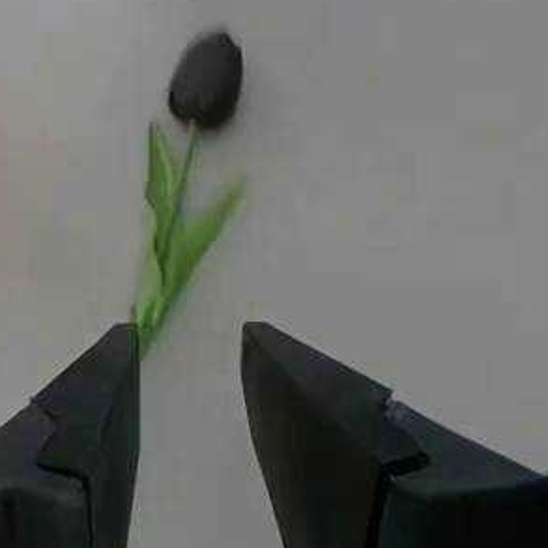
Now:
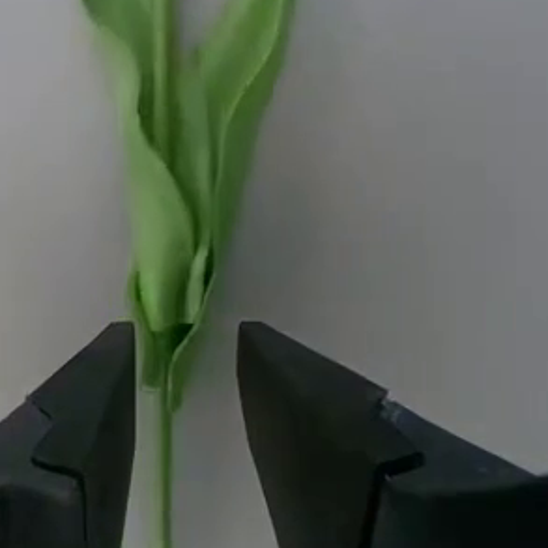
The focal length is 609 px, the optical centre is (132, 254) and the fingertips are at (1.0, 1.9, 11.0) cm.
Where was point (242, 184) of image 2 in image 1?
[184, 283]
